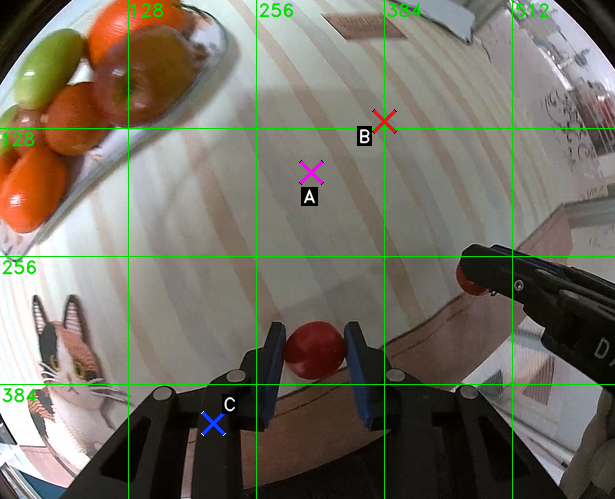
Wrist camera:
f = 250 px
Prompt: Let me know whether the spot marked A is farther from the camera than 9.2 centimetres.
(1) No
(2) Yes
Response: (2)

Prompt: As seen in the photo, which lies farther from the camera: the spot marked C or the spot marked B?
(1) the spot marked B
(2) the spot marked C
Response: (1)

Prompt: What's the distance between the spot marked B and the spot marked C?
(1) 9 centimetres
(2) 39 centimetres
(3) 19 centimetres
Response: (3)

